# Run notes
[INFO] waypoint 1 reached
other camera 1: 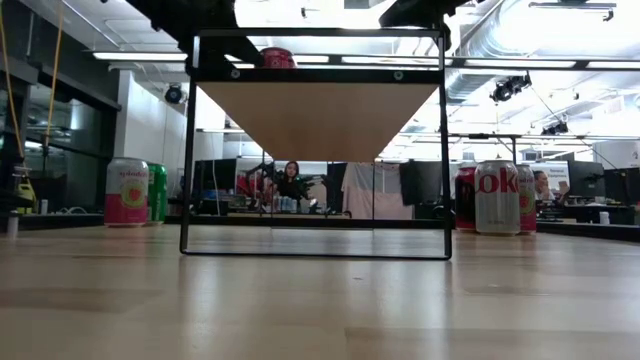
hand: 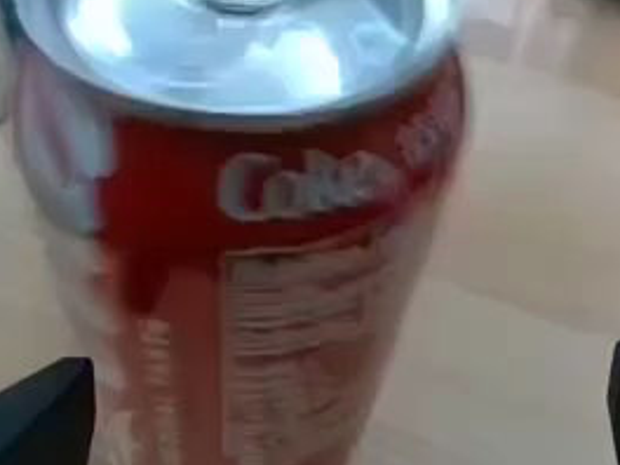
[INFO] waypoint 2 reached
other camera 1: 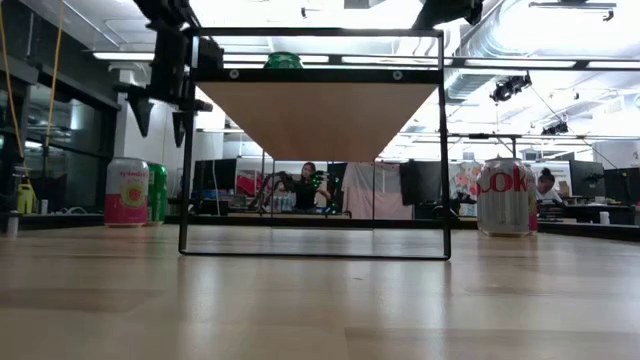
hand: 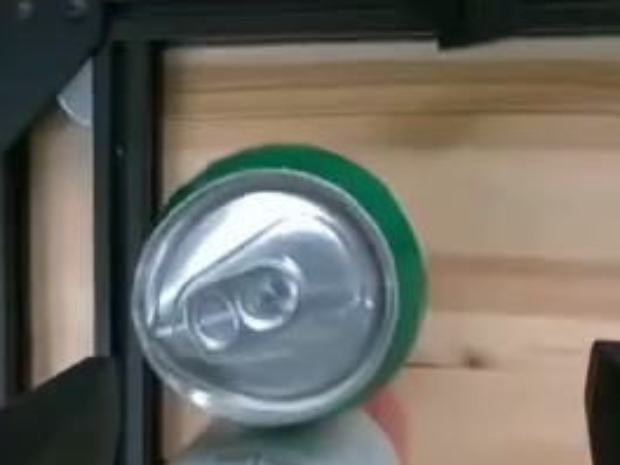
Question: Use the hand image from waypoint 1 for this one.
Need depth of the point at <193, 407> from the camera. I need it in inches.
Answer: 4.9

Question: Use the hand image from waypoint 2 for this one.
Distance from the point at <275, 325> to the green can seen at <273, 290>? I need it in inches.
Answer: 0.3

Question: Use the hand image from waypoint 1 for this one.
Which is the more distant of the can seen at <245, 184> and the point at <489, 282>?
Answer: point at <489, 282>

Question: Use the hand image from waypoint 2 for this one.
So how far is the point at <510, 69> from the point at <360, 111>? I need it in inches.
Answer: 2.0

